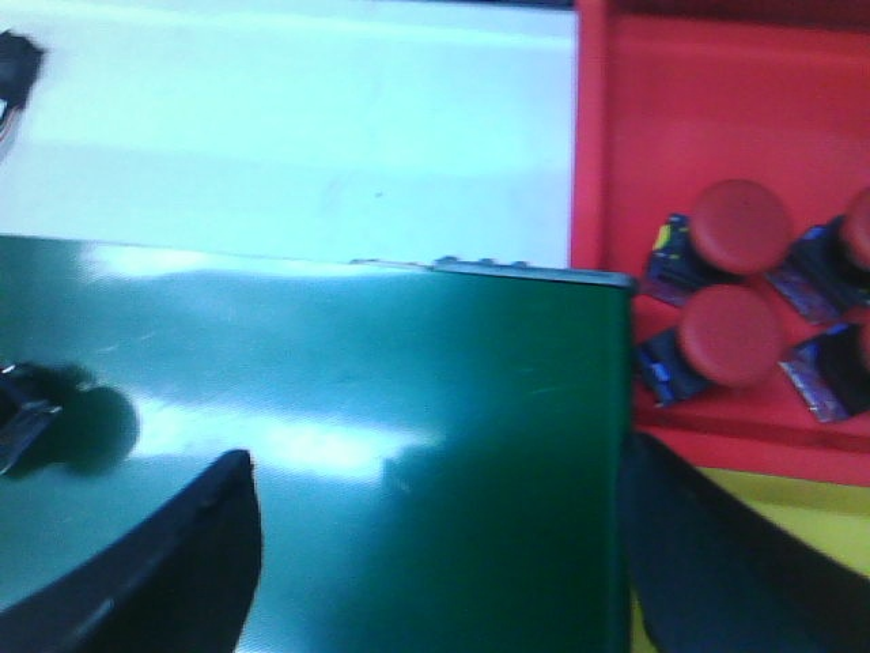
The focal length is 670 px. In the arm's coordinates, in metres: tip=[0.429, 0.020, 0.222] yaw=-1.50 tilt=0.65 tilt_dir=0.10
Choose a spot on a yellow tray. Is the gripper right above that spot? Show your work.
Yellow tray: pixel (802, 497)
Where the gripper would land: (453, 503)
Offset right in the image ~ 0.150 m
Offset up in the image ~ 0.001 m
Image right, in the arm's axes = (cos(yaw), sin(yaw)) = (cos(-1.50), sin(-1.50)) = (0.071, -0.997)
Image up, in the arm's axes = (-sin(yaw), cos(yaw)) = (0.997, 0.071)
Move = offset right * image right + offset up * image up = 0.150 * (0.071, -0.997) + 0.001 * (0.997, 0.071) = (0.012, -0.149) m
Target = tip + move = (0.429, 0.020) + (0.012, -0.149) = (0.441, -0.129) m
Distance to move = sqrt(0.012**2 + (-0.149)**2) = 0.149 m
Lined up (within 0.02 m)? 0.149 >= 0.02, so no
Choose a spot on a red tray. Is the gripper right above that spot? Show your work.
Red tray: pixel (612, 136)
Where the gripper would land: (453, 503)
Offset right in the image ~ 0.086 m
Offset up in the image ~ 0.181 m
Image right, in the arm's axes = (cos(yaw), sin(yaw)) = (cos(-1.50), sin(-1.50)) = (0.071, -0.997)
Image up, in the arm's axes = (-sin(yaw), cos(yaw)) = (0.997, 0.071)
Move = offset right * image right + offset up * image up = 0.086 * (0.071, -0.997) + 0.181 * (0.997, 0.071) = (0.187, -0.073) m
Target = tip + move = (0.429, 0.020) + (0.187, -0.073) = (0.616, -0.053) m
Distance to move = sqrt(0.187**2 + (-0.073)**2) = 0.201 m
Lined up (within 0.02 m)? 0.201 >= 0.02, so no
